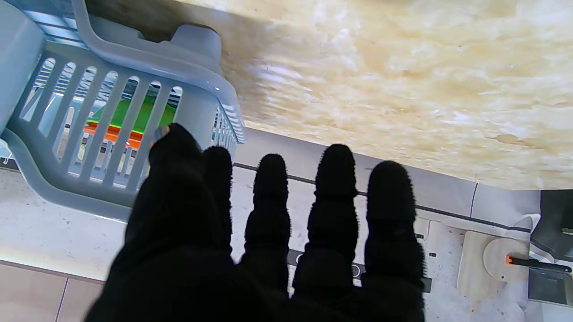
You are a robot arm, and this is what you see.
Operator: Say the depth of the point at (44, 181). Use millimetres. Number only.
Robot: 192
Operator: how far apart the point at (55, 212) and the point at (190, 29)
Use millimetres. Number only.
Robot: 602
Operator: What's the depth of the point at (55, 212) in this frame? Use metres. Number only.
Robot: 0.576
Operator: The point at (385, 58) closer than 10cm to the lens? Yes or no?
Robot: no
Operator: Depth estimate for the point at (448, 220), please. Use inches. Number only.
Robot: 23.8
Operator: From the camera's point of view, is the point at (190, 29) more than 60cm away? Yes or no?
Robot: no
